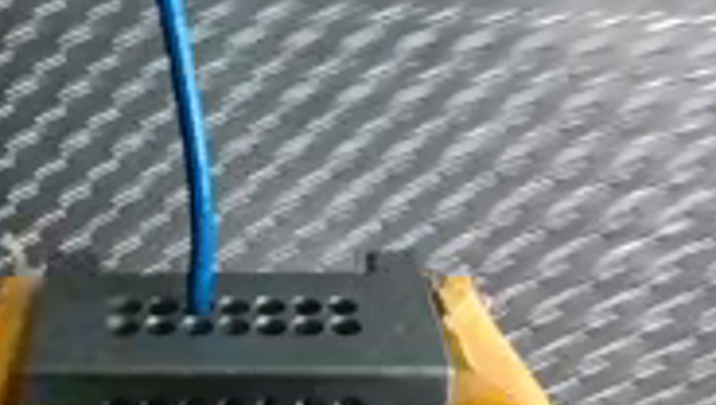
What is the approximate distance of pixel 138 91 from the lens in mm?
419

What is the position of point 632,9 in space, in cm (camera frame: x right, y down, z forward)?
(9.3, -6.6, 41.3)

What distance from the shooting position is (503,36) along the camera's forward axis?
0.416 m

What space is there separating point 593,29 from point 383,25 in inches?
2.82

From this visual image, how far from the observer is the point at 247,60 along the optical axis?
41.6 cm

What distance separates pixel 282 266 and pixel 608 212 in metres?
0.121

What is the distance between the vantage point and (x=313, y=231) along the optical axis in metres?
0.442

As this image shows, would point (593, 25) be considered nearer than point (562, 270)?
Yes

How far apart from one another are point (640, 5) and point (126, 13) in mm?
177

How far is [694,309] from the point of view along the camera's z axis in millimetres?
457

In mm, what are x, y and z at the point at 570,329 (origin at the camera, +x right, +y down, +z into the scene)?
(79, 48, 460)

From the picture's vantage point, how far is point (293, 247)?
0.444 meters

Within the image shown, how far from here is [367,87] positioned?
42.1cm

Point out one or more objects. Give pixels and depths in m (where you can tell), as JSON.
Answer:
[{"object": "shiny worktop", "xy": [647, 239], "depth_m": 0.446}, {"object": "dark connector", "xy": [235, 364]}, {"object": "blue cable", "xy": [173, 5]}]

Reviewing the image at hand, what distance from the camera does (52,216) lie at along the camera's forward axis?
0.437 metres

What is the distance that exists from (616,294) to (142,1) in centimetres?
20.6
